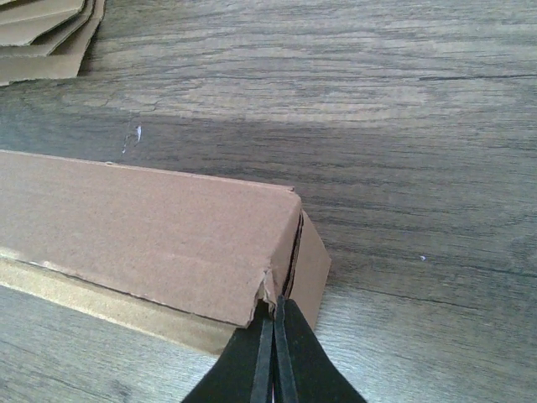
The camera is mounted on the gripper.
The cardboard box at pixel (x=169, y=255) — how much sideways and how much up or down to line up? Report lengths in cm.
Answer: left: 2.7 centimeters and up: 2.3 centimeters
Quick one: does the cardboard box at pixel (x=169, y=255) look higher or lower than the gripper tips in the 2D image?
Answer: higher
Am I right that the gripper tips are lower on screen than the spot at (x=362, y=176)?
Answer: yes
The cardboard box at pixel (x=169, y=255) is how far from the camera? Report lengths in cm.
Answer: approx. 8.5 centimeters
